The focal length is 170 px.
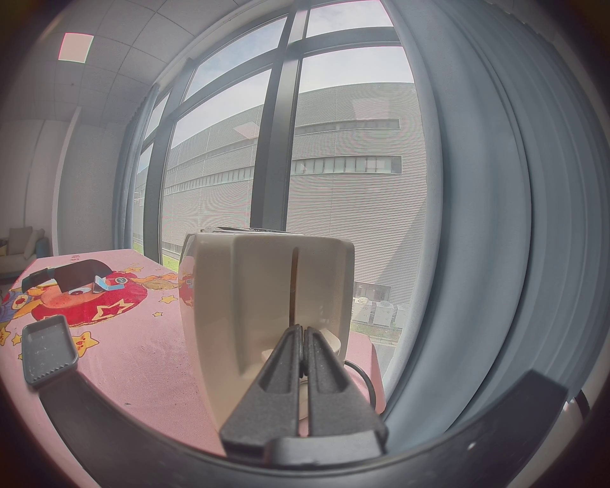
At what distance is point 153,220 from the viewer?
3.885 ft

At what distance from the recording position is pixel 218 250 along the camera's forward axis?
0.07 m

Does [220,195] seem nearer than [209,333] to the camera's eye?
No

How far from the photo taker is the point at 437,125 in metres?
0.28

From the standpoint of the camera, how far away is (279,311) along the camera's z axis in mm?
87

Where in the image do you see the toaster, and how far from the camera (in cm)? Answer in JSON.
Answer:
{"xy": [254, 299], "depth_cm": 7.9}

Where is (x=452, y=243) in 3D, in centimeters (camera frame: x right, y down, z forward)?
(30.8, 0.1, 27.7)

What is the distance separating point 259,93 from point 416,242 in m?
1.06

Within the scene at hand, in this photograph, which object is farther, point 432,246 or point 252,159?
point 252,159

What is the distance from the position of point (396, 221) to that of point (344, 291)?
0.48 m

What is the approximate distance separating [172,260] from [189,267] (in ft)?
5.08

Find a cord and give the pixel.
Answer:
(370,383)

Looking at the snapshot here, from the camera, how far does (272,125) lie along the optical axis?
0.57 m

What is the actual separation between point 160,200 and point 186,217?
1.955 feet

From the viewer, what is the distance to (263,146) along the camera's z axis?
0.59 metres

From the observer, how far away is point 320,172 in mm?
601

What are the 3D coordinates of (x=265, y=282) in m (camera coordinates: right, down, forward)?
(-0.021, 0.020, 0.082)

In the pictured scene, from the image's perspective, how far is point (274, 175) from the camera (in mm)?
621

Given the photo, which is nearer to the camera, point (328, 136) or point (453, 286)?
point (453, 286)
